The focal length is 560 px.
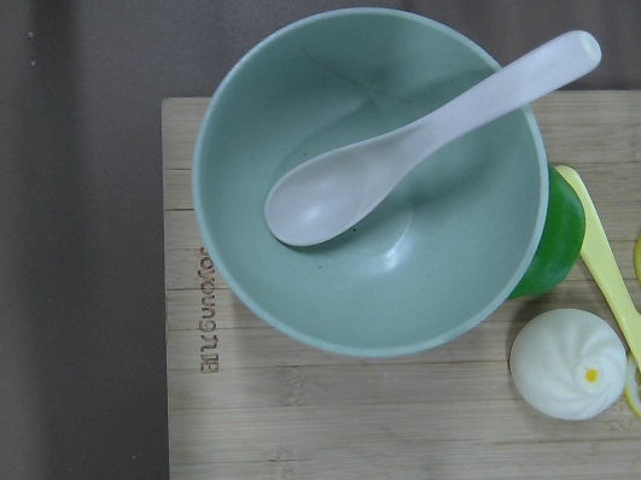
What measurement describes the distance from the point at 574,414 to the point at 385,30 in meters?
0.220

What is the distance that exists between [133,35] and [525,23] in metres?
0.231

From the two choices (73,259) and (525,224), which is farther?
(73,259)

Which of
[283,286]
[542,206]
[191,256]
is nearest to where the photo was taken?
[542,206]

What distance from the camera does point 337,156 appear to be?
0.251 metres

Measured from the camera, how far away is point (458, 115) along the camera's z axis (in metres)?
0.224

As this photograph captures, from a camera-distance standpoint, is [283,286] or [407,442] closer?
[283,286]

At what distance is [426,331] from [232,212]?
0.093 meters

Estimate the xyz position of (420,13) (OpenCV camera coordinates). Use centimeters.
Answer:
(5.9, -13.4, 33.3)

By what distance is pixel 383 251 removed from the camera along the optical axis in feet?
0.867

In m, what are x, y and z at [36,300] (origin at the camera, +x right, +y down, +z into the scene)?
(-0.163, 0.035, 0.315)

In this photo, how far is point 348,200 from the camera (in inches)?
9.97

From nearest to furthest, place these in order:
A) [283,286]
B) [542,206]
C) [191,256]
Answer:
[542,206] → [283,286] → [191,256]

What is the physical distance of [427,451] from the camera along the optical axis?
1.060 ft

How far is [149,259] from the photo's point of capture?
1.049 ft

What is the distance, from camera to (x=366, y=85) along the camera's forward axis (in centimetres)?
25.8

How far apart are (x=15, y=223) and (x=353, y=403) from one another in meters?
0.220

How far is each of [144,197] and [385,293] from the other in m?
0.157

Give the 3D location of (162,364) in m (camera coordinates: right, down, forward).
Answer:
(-0.091, 0.072, 0.319)

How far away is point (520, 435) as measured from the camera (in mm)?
327

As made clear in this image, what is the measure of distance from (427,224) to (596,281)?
4.99 inches

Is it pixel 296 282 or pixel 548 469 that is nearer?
pixel 296 282

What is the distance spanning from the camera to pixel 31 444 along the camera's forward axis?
314 mm
